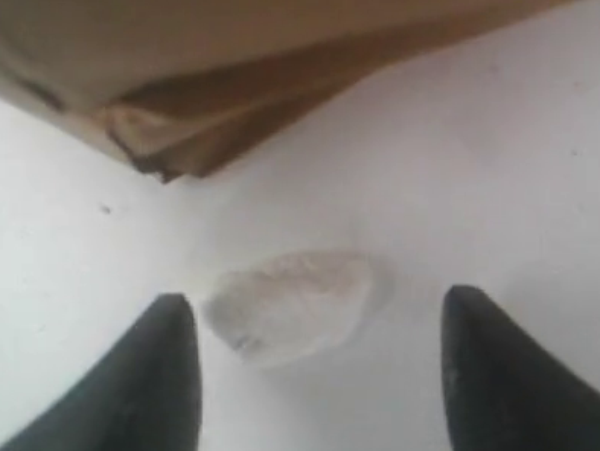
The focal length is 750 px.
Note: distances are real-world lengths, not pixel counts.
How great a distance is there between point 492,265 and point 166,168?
0.061m

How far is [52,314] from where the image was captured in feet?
0.468

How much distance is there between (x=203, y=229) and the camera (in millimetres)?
139

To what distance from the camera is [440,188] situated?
13.6 centimetres

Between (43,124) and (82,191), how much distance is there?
0.014 m

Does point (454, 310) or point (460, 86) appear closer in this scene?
point (454, 310)

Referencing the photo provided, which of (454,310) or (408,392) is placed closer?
(454,310)

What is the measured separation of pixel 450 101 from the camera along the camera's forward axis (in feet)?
0.441

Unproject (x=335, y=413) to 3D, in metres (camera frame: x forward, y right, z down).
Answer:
(0.143, 0.007, 0.034)

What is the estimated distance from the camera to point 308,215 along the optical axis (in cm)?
13.8

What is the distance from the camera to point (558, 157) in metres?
0.135

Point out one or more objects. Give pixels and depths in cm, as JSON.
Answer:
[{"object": "white scrap", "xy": [285, 307], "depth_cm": 14.0}]

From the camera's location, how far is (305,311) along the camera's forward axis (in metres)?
0.140

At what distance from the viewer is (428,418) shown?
0.142m

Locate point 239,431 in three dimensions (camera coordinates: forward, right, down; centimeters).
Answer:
(14.4, -1.1, 3.8)

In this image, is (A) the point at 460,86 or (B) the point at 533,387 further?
(A) the point at 460,86

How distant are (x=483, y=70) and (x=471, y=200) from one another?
2.4cm
